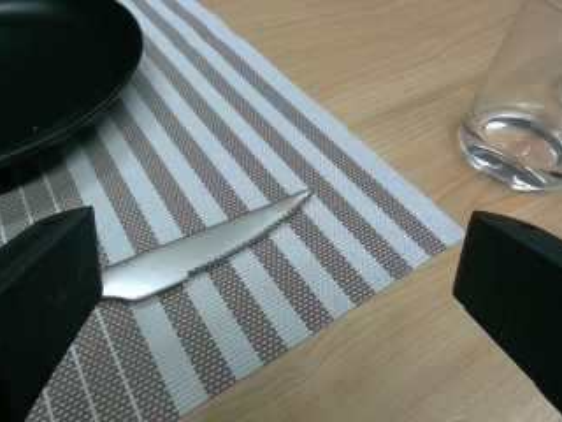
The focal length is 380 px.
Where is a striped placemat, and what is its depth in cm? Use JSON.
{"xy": [257, 166], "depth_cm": 20.6}
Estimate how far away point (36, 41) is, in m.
0.26
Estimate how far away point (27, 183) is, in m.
0.19
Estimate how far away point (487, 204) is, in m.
0.19
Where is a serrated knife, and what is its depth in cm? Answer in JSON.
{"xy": [209, 252], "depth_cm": 16.6}
